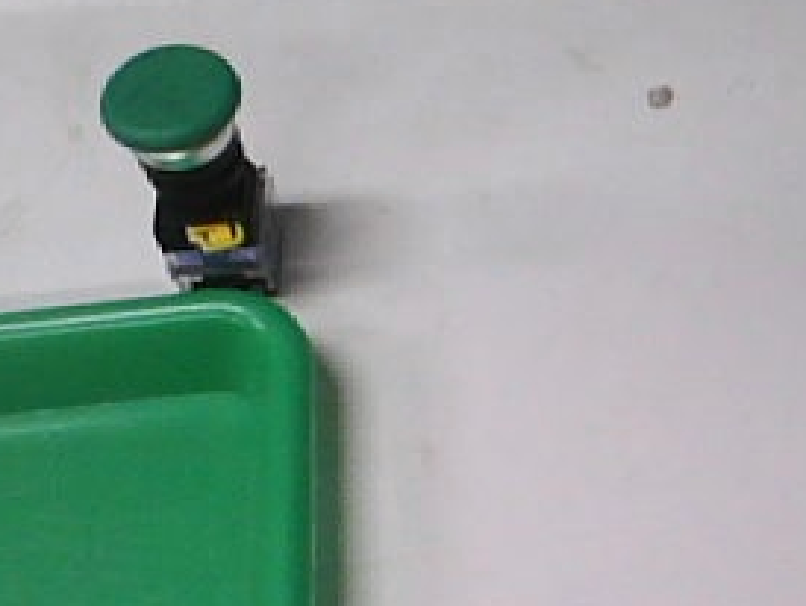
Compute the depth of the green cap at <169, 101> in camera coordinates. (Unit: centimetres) 38.5cm
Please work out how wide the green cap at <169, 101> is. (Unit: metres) 0.037m
